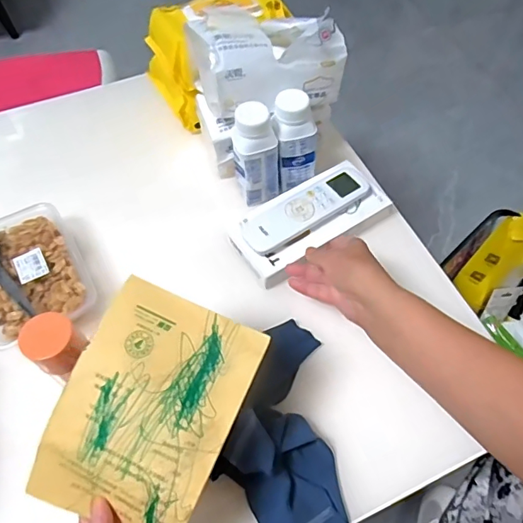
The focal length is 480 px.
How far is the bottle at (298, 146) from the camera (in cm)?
57.7
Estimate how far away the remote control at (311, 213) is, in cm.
57.4
